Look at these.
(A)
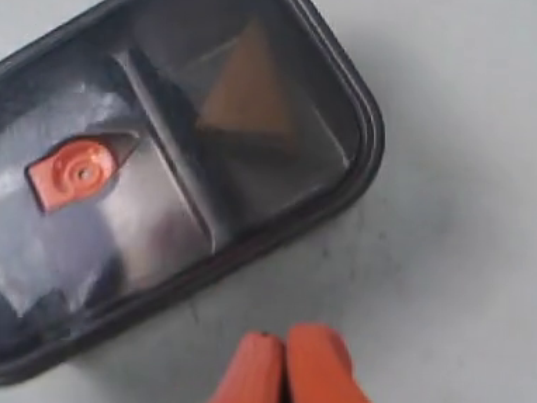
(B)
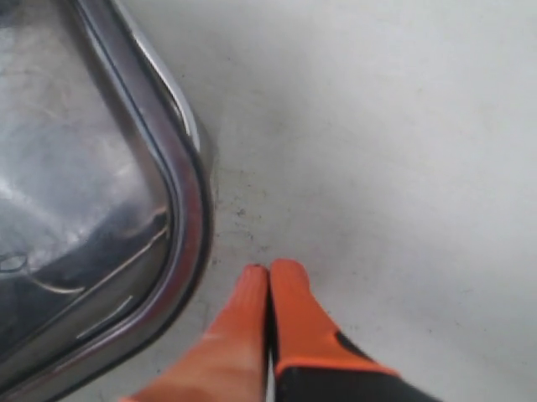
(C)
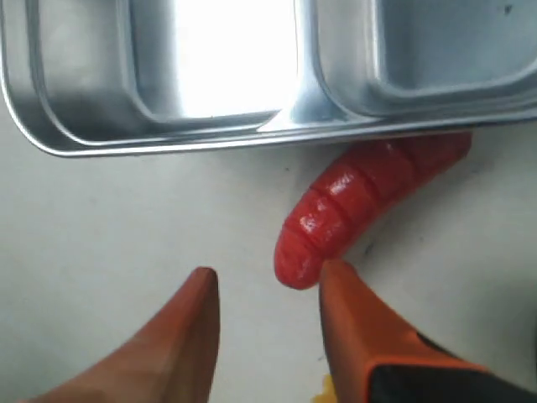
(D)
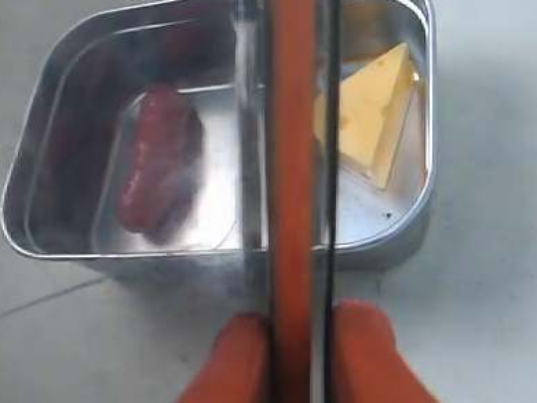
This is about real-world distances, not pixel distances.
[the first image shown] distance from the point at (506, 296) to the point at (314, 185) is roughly 11.8 cm
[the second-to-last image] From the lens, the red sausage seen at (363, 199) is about 14.4 cm away.
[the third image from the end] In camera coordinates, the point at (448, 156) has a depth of 17.5 cm.
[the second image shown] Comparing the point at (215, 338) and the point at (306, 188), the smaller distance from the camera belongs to the point at (215, 338).
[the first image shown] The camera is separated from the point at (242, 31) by 31.0 cm.
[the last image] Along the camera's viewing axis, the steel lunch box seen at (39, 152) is 37.0 cm out.
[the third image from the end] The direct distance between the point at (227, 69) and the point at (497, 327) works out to 16.1 cm.
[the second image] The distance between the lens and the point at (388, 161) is 17.8 cm.
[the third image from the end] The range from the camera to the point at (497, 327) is 17.5 cm.
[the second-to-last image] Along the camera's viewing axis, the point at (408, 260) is 16.6 cm out.
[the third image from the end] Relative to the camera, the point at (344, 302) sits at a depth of 18.3 cm.
